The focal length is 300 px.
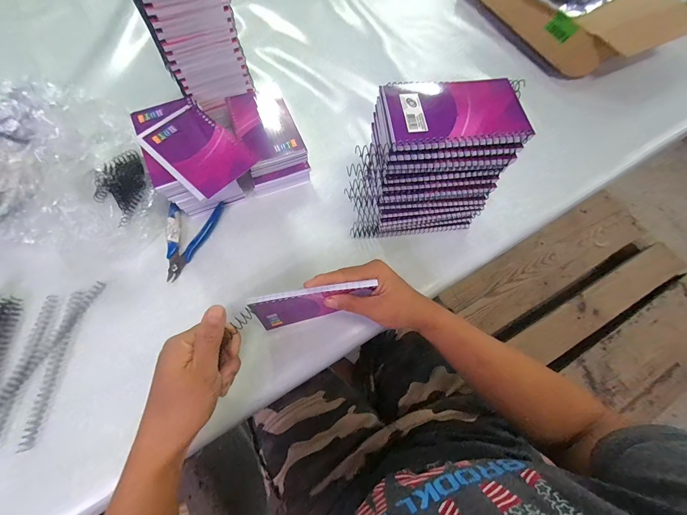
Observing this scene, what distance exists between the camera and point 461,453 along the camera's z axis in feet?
1.288

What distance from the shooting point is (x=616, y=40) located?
27.41 inches

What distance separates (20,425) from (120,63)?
1.947ft

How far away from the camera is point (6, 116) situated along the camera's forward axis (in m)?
0.366

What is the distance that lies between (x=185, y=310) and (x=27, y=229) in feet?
0.694

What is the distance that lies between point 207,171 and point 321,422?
38.1 centimetres

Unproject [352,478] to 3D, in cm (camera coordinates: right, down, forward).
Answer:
(1.1, 28.6, 38.1)

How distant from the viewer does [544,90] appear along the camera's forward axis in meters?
0.556

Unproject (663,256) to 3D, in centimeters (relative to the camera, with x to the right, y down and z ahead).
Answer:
(121.2, -0.3, 111.8)

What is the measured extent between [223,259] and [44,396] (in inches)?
8.99

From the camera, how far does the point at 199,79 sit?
39.5 centimetres

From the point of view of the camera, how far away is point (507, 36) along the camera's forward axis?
55.9 centimetres

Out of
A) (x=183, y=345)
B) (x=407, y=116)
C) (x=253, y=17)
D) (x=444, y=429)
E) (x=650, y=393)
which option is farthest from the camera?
(x=650, y=393)

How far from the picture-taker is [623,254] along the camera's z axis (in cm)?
110.3

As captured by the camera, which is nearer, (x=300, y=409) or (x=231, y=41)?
(x=231, y=41)

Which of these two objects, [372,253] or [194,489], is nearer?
[372,253]

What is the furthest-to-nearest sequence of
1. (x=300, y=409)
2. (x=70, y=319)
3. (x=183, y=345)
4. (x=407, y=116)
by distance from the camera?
(x=300, y=409), (x=70, y=319), (x=407, y=116), (x=183, y=345)

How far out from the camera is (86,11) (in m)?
0.566

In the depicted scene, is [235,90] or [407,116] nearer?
[407,116]

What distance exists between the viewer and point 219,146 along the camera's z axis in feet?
1.191

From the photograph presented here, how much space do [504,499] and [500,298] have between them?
0.909 meters

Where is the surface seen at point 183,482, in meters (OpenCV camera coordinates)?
(-0.511, 0.717, 0.941)

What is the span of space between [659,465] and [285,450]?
39.6 cm
